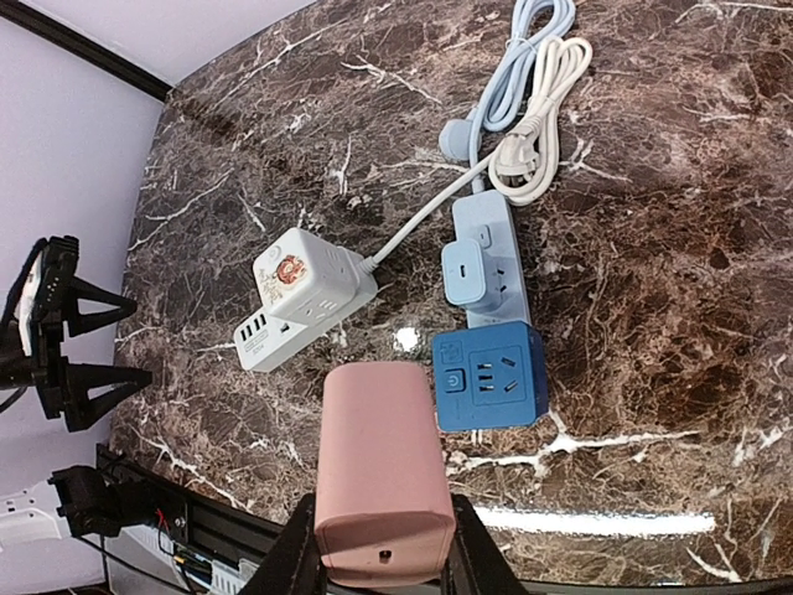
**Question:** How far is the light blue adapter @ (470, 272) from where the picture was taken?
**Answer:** 26.8cm

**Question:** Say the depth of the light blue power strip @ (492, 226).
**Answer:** 31.0cm

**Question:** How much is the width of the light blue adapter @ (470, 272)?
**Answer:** 2.8cm

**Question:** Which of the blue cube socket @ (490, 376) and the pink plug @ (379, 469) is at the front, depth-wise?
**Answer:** The pink plug

